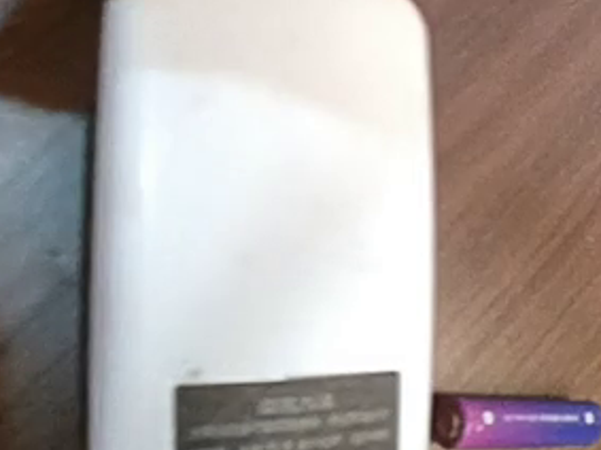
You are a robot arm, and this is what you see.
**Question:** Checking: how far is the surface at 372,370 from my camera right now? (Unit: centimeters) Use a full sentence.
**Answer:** In this image, the depth of the surface at 372,370 is roughly 10.7 centimeters.

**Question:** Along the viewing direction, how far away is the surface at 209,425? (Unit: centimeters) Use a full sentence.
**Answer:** The surface at 209,425 lies at roughly 9.4 centimeters from the camera.

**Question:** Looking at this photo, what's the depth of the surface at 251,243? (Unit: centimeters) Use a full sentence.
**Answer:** The z-distance from the camera to the surface at 251,243 is 9.9 centimeters.

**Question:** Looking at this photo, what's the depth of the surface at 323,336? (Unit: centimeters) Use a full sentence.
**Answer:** The range from the camera to the surface at 323,336 is 10.3 centimeters.

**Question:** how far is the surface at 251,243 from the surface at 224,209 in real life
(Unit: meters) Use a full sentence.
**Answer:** The 3D distance between the surface at 224,209 and the surface at 251,243 comes to 0.006 meters.

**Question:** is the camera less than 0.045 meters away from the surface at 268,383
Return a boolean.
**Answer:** false

